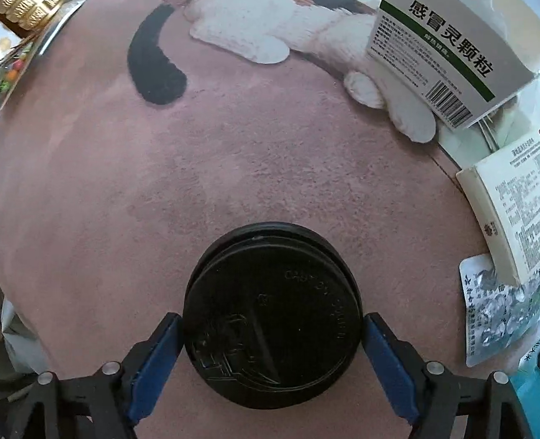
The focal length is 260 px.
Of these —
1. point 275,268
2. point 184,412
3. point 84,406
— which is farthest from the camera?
point 184,412

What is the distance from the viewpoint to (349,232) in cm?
12.5

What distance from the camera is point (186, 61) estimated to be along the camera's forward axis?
0.145 m

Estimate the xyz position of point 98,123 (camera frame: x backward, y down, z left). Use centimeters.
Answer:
(-14.5, -7.1, 12.0)

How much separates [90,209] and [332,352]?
160mm

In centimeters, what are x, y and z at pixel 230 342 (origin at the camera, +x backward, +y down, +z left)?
(-9.9, 5.1, 1.7)

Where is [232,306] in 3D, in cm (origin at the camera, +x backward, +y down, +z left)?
(-9.9, 3.4, 1.5)

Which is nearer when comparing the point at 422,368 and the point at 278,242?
the point at 422,368

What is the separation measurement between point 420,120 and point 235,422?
208mm

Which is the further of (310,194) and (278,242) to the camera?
(310,194)

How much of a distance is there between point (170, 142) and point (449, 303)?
183mm

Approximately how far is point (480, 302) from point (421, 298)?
46 mm

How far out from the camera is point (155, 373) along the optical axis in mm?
73

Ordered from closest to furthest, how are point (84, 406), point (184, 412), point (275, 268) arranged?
point (84, 406) → point (275, 268) → point (184, 412)

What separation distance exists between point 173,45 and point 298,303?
187mm

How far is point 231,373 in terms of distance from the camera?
98 mm

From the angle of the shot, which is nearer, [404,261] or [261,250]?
[261,250]

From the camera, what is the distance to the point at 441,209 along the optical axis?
12.2cm

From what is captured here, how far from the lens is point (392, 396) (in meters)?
0.067

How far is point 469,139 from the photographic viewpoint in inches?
4.81

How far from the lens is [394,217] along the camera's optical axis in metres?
0.124

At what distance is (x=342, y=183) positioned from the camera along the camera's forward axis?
0.421ft

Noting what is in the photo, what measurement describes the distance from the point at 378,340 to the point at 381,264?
0.044 metres
